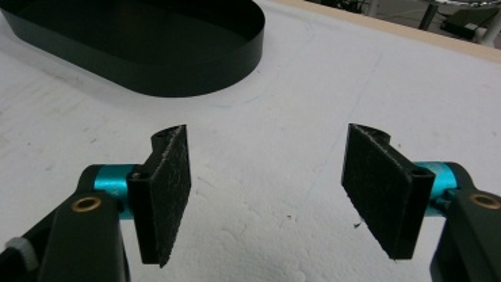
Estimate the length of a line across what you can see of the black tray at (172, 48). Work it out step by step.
Physical size ≈ 20.5 cm
Opposite edges: (44, 48), (262, 48)
Size in pixels = 262 - 44 = 218 px
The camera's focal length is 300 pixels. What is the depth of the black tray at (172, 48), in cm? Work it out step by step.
Depth = focal length * physical size / size in pixels = 300 * 20.5 / 218 = 28.2 cm
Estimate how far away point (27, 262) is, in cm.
6.6
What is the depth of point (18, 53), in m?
0.281
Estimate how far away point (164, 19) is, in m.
0.328
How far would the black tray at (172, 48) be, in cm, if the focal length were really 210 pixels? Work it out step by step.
Depth = focal length * physical size / size in pixels = 210 * 20.5 / 218 = 19.7 cm
